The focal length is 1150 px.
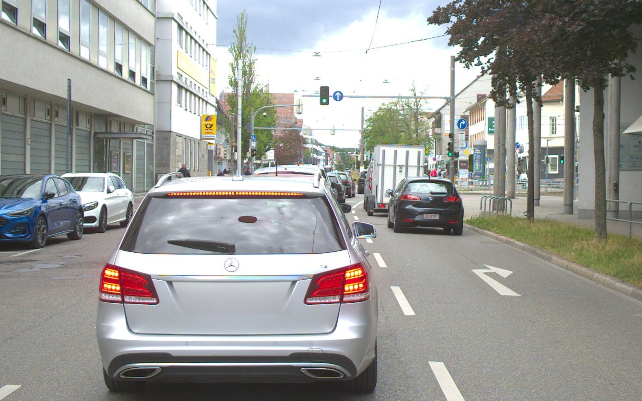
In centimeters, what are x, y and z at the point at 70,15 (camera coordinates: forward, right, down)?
(3883, -842, -610)

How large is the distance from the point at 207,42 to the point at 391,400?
7040 cm

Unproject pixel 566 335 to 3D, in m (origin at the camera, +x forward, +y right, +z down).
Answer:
(11.29, 2.44, 1.36)

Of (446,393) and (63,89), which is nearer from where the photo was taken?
(446,393)

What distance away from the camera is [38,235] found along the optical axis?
2181 cm

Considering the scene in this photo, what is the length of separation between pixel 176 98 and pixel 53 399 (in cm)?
5817

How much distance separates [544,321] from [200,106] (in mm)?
63195

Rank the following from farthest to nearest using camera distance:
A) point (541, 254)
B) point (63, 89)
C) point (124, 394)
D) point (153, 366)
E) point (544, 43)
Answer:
point (63, 89) > point (544, 43) > point (541, 254) > point (124, 394) > point (153, 366)

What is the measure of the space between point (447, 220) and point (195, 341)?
21517 millimetres

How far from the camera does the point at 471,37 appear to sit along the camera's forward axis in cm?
3185

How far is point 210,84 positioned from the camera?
258ft

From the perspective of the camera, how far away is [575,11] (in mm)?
21028

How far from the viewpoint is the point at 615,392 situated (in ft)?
27.3

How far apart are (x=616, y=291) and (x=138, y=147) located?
4298cm

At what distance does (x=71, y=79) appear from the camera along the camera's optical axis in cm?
3857

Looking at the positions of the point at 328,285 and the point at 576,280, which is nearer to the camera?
the point at 328,285

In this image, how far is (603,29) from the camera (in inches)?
836

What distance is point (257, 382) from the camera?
663 cm

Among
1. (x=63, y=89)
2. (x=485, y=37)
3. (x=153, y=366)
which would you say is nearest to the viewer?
(x=153, y=366)

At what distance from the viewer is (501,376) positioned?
8878 mm

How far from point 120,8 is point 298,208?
136 feet

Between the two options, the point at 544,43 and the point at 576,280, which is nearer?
the point at 576,280

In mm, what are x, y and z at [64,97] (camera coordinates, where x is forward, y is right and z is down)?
(38161, -8491, -3290)
